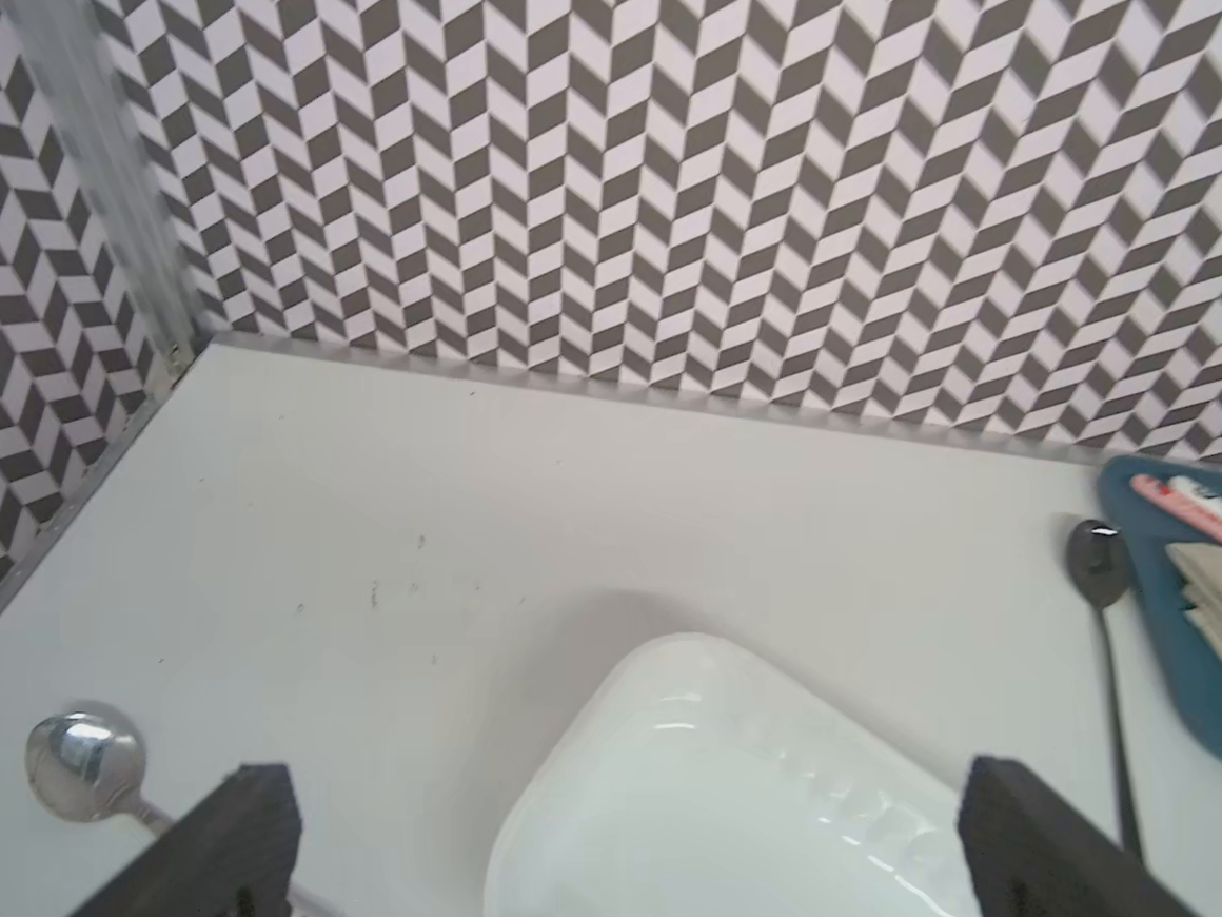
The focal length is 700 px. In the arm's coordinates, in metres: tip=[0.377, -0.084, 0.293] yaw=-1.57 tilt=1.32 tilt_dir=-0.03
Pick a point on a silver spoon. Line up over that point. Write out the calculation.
Silver spoon: at (86, 754)
Spot straight below the gripper: below the picture
Error right in the picture ≈ -0.212 m
Error up in the picture ≈ 0.102 m
Picture right, in the arm's axes = (cos(yaw), sin(yaw)) = (cos(-1.57), sin(-1.57)) = (0.001, -1.000)
Picture up, in the arm's axes = (-sin(yaw), cos(yaw)) = (1.000, 0.001)
Move = error right × picture right + error up × picture up = -0.212 × (0.001, -1.000) + 0.102 × (1.000, 0.001) = (0.102, 0.212) m
New position = tip + move = (0.377, -0.084) + (0.102, 0.212) = (0.479, 0.128) m
Length of the move = √(0.102² + 0.212²) = 0.235 m
Lined up to begin with (within 0.02 m)? 0.235 ≥ 0.02, so no
